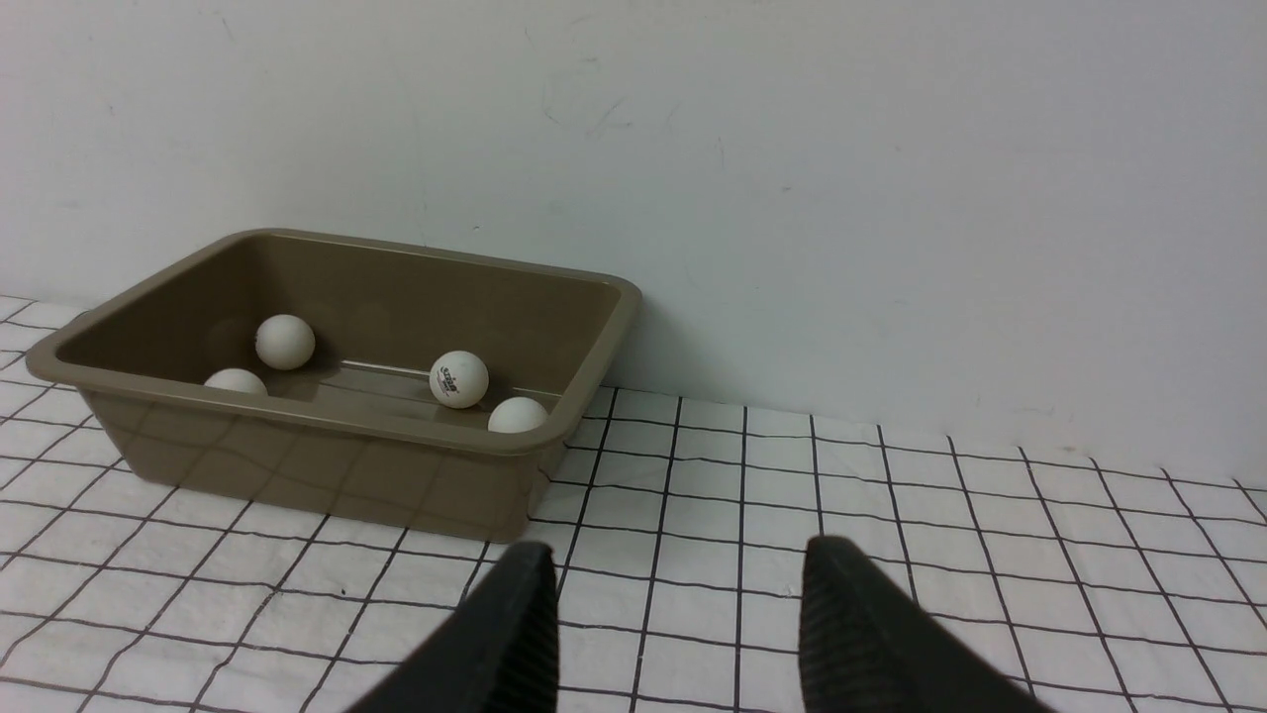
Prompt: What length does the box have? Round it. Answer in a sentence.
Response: The longest measurement of the box is around 31 cm.

